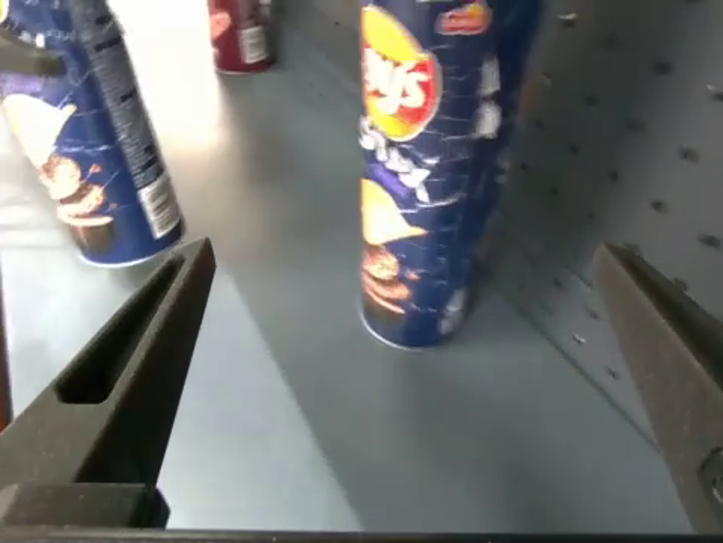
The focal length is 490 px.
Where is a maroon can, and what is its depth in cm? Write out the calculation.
Pixel: (234, 47)
Opposite edges: (213, 37), (267, 34)
Apparent size = sqrt((267 - 213)^2 + (37 - 34)^2) = 54 px
True size ≈ 5.5 cm
Depth = focal length * true size / apparent size = 490 * 5.5 / 54 = 49.9 cm
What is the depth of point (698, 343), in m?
0.090
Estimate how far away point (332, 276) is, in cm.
35.4
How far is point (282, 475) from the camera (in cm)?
25.9
